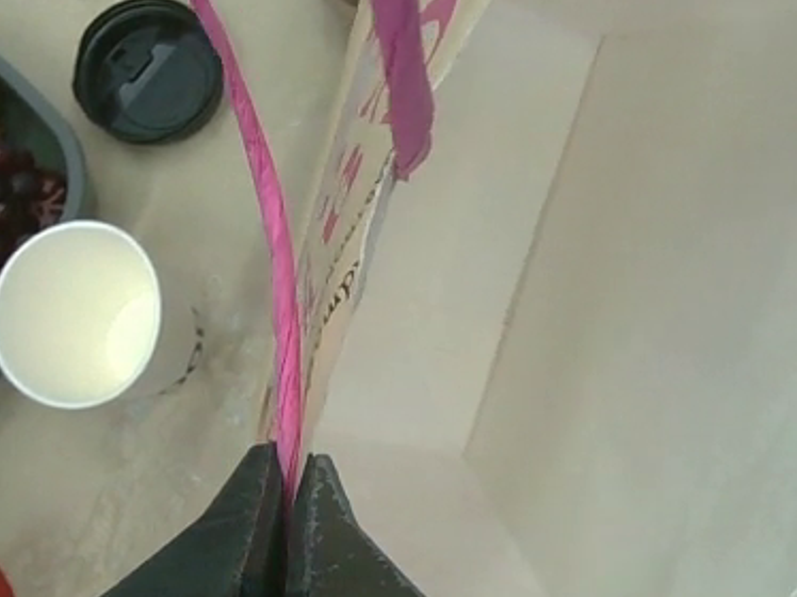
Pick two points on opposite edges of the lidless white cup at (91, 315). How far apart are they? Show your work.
True span ≈ 8.8 cm
Edges: (71, 221), (109, 401)
Span in the image = √((109 − 71)² + (401 − 221)²) = 184 px
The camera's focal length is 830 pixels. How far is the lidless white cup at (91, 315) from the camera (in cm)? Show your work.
Depth = focal length × true span / span in the image = 830 × 8.8 / 184 = 39.7 cm
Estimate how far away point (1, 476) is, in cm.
50.3
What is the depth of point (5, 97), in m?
0.50
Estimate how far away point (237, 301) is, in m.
0.50
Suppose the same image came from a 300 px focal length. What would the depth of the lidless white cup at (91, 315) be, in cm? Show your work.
Depth = focal length × true span / span in the image = 300 × 8.8 / 184 = 14.3 cm
